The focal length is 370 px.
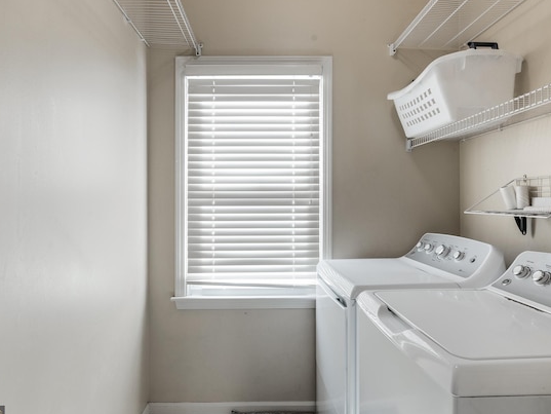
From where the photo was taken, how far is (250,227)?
7.28 ft

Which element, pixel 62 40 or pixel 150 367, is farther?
pixel 150 367

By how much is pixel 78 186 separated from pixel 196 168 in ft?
3.08

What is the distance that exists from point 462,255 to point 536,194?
40cm

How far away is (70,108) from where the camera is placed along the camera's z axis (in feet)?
4.15

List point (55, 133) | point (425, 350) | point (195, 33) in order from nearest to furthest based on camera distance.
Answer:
point (425, 350)
point (55, 133)
point (195, 33)

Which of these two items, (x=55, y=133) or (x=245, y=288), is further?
(x=245, y=288)

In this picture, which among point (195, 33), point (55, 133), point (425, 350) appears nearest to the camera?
point (425, 350)

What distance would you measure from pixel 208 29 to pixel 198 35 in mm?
71

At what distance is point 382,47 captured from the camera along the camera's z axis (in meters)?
2.21

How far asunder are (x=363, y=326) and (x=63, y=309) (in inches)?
39.7

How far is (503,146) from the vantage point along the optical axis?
1819 mm

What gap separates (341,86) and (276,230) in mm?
945

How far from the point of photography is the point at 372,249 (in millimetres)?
2219

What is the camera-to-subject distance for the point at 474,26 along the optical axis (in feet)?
6.55

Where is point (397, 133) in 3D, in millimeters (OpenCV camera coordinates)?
(734, -445, 2225)

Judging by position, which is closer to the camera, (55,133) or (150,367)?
(55,133)

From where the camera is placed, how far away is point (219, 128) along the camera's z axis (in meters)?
2.21

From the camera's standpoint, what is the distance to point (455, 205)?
2.24 m

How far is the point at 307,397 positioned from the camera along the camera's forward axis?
2209 millimetres

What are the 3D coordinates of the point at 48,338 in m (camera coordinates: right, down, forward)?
(-0.70, 0.41, 1.12)

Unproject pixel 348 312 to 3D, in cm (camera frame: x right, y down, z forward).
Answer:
(28, 41, 144)

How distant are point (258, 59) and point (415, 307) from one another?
1.66 meters
